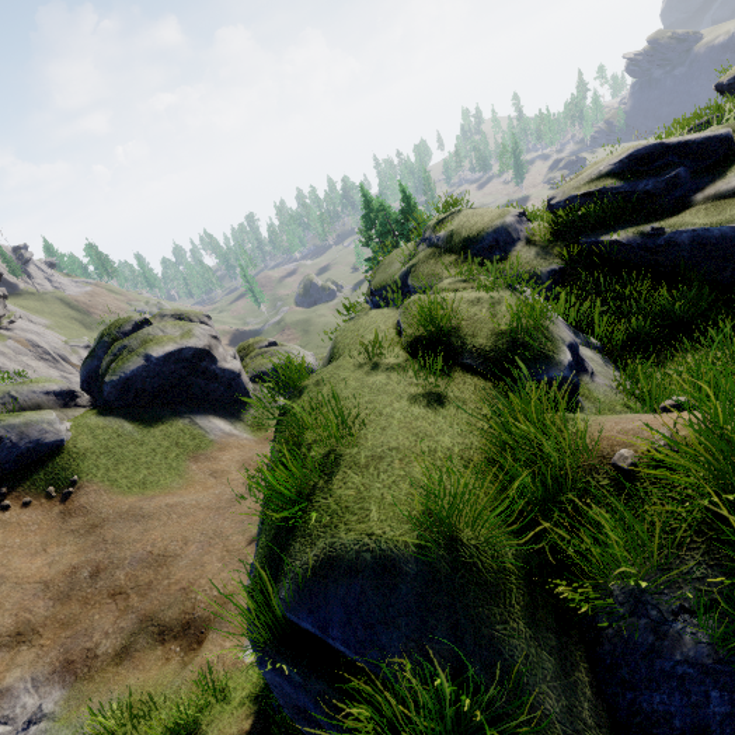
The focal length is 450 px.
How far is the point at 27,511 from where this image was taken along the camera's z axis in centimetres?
1291

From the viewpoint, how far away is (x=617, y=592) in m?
3.36

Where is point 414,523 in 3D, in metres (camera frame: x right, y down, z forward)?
(0.38, 1.32, 3.74)

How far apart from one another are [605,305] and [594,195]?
9.98ft

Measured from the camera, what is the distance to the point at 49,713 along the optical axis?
25.1 ft

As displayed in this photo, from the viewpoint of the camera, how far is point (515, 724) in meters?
2.99

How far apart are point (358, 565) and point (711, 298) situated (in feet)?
28.1

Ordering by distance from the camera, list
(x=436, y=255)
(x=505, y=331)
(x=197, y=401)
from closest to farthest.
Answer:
(x=505, y=331), (x=436, y=255), (x=197, y=401)

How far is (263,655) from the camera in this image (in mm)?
3677

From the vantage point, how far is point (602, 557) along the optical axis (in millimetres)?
3325

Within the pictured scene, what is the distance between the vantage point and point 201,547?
10.9m

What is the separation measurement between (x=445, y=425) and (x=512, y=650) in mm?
2513

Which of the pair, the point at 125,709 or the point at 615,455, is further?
the point at 125,709

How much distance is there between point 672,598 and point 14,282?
312 feet

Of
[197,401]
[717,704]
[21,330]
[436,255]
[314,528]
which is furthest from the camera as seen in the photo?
[21,330]

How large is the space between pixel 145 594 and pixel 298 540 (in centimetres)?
827

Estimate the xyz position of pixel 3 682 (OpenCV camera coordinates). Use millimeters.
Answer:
(-7531, 6524, 8416)

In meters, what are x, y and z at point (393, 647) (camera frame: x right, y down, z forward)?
(0.19, 2.12, 3.29)

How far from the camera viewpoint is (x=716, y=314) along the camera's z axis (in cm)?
893

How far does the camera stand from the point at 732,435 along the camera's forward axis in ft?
9.39

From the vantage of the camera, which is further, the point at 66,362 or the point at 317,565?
the point at 66,362

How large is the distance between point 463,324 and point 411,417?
2.53 metres
